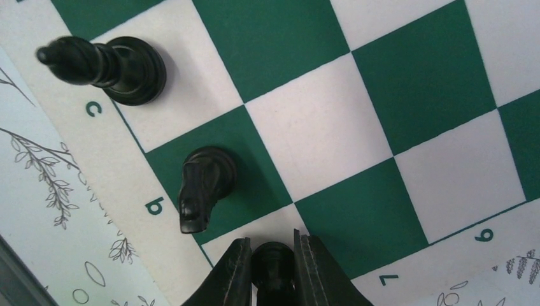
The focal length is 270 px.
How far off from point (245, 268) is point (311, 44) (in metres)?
0.070

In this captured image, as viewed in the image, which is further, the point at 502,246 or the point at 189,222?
the point at 502,246

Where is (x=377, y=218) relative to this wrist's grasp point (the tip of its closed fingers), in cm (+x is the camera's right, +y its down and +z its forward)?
(3.6, -1.1, 0.1)

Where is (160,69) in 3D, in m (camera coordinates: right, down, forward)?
(-0.033, -0.026, 0.081)

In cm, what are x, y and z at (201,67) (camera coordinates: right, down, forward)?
(-2.2, -2.7, 8.4)

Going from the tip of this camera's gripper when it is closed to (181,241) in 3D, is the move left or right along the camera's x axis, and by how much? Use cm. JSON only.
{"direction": "left", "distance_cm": 3.4}

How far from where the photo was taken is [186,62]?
0.084 metres

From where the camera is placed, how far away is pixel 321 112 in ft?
0.289

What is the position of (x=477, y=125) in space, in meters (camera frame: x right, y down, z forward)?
(0.069, -0.010, 0.090)

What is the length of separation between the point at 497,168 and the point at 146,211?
12.2cm

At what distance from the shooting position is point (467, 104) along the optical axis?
0.291 feet

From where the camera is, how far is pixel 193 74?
0.085 m

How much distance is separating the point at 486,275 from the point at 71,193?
0.506 feet

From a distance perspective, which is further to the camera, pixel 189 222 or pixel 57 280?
pixel 57 280

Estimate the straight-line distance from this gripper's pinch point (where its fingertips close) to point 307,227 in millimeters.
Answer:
14

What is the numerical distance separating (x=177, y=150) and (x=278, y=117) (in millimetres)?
35

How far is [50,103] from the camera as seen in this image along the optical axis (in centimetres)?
8.6

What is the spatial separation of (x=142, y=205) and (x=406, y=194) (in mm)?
91

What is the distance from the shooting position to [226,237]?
0.096 m

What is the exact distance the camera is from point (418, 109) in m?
0.089

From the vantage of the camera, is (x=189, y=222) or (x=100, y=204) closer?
(x=189, y=222)

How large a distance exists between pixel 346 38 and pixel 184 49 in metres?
0.050

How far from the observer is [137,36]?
0.082 metres

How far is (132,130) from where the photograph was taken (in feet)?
0.289
